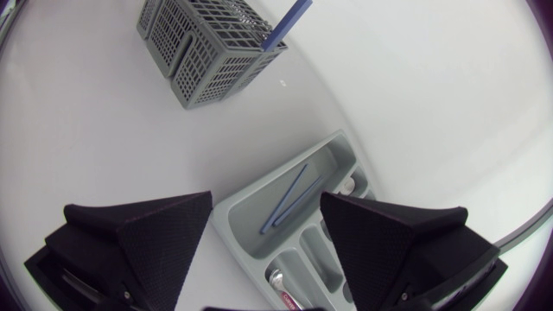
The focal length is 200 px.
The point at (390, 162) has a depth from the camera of six hundred fifteen millimetres.
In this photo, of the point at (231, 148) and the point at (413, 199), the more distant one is the point at (413, 199).
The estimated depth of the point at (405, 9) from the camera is four hundred six millimetres.
